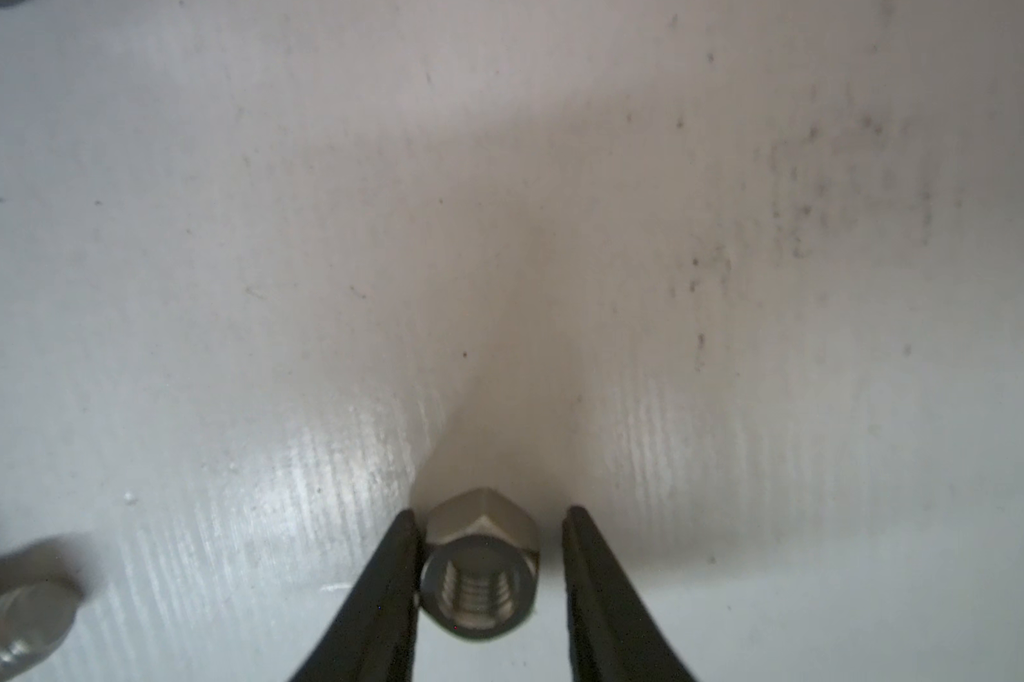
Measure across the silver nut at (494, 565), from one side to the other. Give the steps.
Real size ≈ 2.2 cm
Edge pixels: (426, 559), (538, 569)
Size in pixels = √((538 − 426)² + (569 − 559)²) = 112 px
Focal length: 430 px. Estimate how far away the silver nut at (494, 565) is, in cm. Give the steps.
Distance from the camera = focal length × real size ÷ size in pixels = 430 × 2.2 ÷ 112 = 8.4 cm
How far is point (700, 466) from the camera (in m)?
0.096
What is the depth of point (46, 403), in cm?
9.0
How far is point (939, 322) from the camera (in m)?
0.092
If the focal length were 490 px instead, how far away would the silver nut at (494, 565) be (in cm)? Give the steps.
Distance from the camera = focal length × real size ÷ size in pixels = 490 × 2.2 ÷ 112 = 9.6 cm
